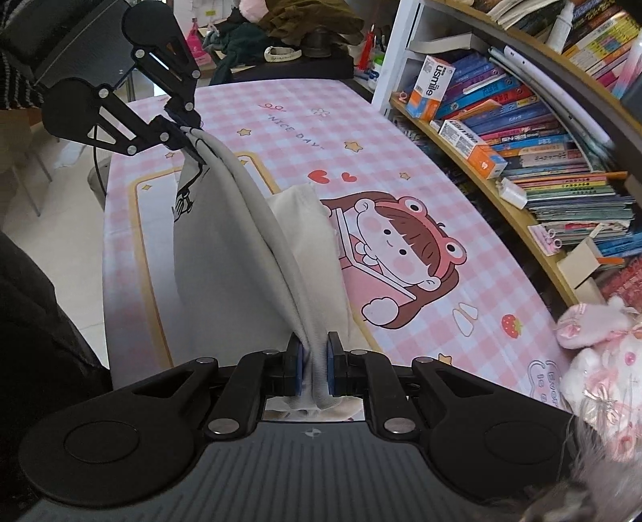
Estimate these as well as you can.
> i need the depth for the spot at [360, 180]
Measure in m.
0.45 m
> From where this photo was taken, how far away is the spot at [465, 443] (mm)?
46 mm
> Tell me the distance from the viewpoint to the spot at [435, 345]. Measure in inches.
12 in
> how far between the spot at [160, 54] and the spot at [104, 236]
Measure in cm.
26 cm
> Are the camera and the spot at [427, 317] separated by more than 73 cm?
no
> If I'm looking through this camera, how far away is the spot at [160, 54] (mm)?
137 mm
